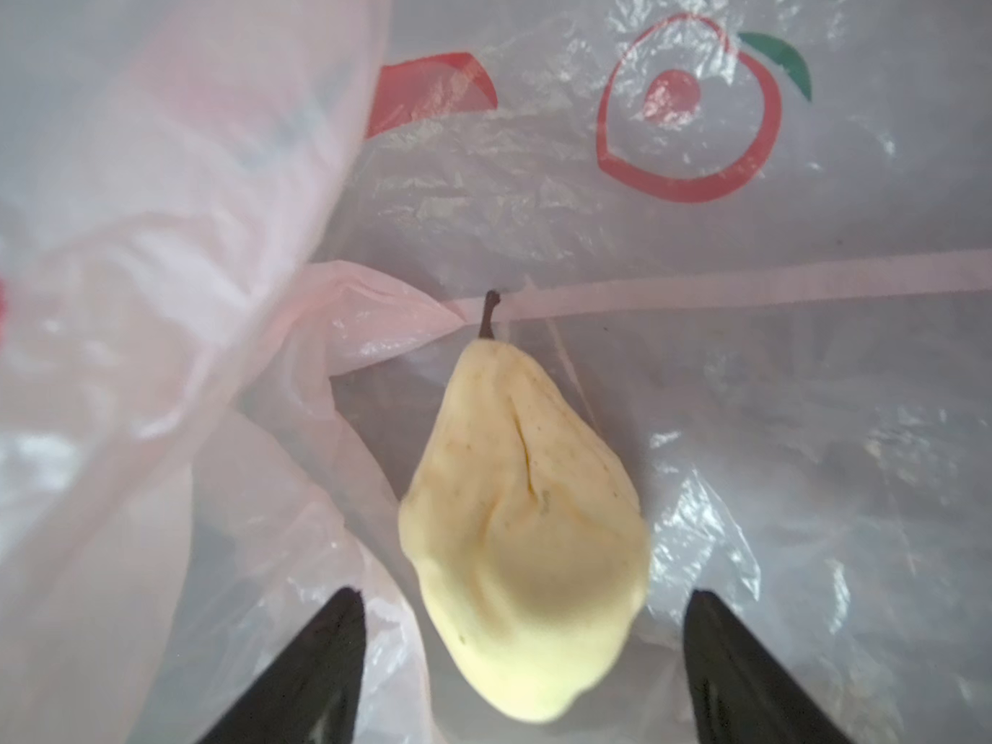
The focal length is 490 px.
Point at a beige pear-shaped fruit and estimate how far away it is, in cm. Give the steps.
Location: (521, 612)
Endpoints: (420, 581), (606, 445)
Span in the image = √((606 - 420)² + (581 - 445)²) = 230 px
Actual span ≈ 6.2 cm
Distance from the camera = focal length · actual span / span in the image = 490 · 6.2 / 230 = 13.2 cm
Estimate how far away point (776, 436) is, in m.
0.148
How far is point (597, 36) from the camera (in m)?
0.160
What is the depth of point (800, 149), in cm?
14.4
